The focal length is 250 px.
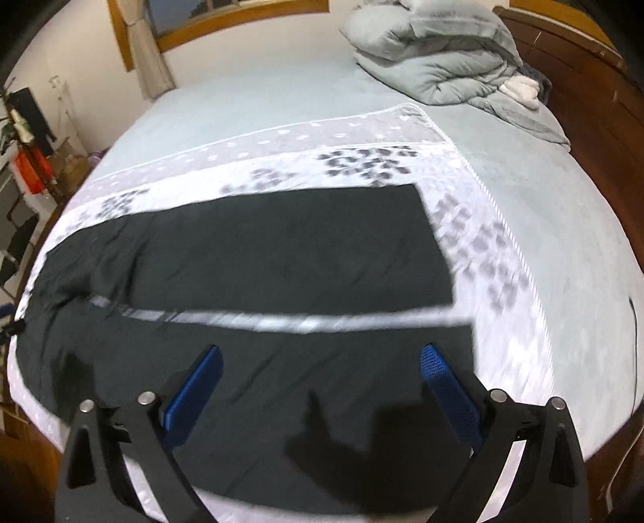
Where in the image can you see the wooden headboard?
[591, 81]

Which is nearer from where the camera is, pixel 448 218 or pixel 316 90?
pixel 448 218

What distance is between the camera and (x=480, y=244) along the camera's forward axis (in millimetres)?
300

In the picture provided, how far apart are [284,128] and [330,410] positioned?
0.612 meters

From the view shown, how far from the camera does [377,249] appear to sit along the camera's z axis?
0.300m

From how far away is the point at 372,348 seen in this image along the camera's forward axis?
23.8 cm

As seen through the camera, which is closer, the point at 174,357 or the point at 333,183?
the point at 174,357

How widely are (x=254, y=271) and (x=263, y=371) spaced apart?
122 mm

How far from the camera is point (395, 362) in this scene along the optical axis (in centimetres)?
22.8

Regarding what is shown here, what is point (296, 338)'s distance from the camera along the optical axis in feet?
0.838

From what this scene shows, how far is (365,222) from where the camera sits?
324 millimetres

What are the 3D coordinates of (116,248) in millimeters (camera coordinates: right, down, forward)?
(-373, -51, 339)

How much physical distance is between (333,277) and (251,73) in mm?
1344

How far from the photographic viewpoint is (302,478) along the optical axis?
0.182 m

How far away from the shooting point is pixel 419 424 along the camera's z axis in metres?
0.195

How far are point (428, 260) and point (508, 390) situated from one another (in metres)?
0.190

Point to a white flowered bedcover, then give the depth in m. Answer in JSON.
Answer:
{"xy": [482, 241], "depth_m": 0.301}

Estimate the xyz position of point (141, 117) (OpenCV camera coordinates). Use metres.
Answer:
(-1.003, -0.890, 0.900)

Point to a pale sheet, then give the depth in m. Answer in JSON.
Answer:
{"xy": [282, 105], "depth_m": 0.649}

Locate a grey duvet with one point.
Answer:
(442, 60)

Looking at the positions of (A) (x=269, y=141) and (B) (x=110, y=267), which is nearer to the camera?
(B) (x=110, y=267)

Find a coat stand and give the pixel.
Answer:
(24, 133)
